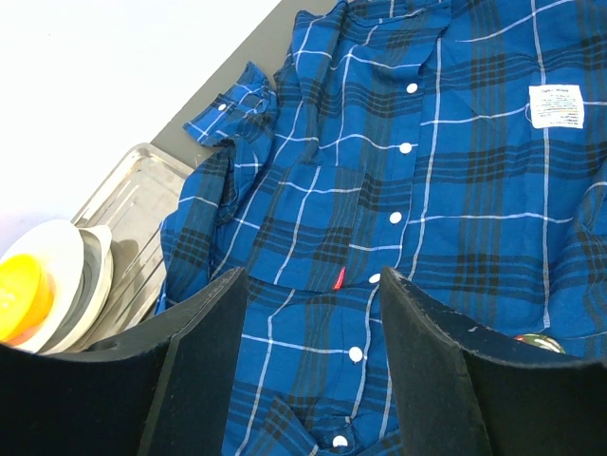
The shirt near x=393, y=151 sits 30.2 centimetres from the gripper's fingertips.
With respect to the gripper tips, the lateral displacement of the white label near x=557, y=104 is 23.6 centimetres to the right.
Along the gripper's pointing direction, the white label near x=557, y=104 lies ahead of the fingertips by 23.8 centimetres.
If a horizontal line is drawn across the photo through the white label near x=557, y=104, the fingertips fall below it.
